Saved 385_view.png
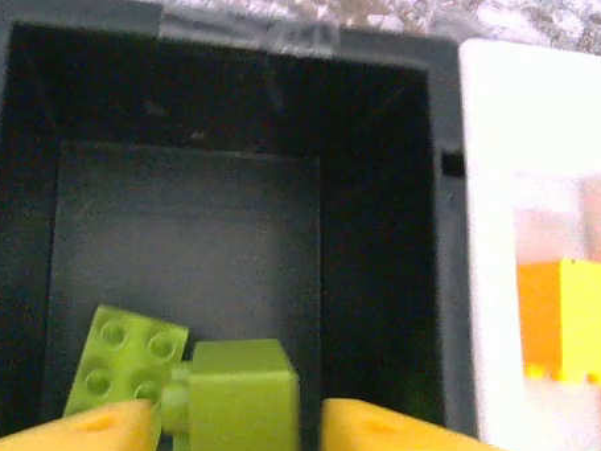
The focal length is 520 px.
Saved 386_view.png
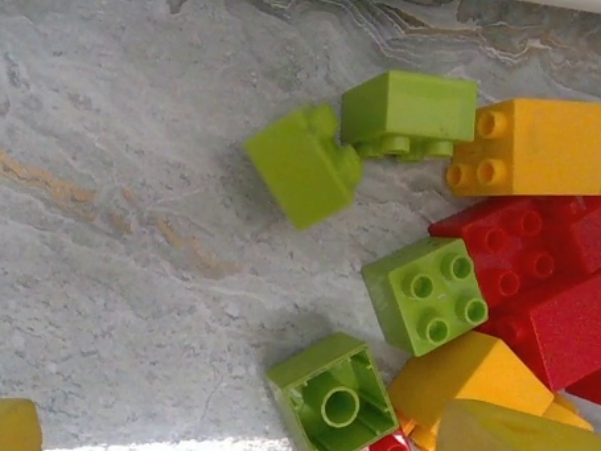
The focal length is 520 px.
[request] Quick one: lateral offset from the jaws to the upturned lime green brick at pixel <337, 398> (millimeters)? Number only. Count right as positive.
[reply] +33
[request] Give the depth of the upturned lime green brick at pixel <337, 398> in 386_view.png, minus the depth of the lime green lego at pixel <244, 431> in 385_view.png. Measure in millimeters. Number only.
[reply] 80
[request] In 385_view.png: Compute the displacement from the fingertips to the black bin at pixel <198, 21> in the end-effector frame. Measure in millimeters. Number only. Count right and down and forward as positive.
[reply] [-10, -64, +62]
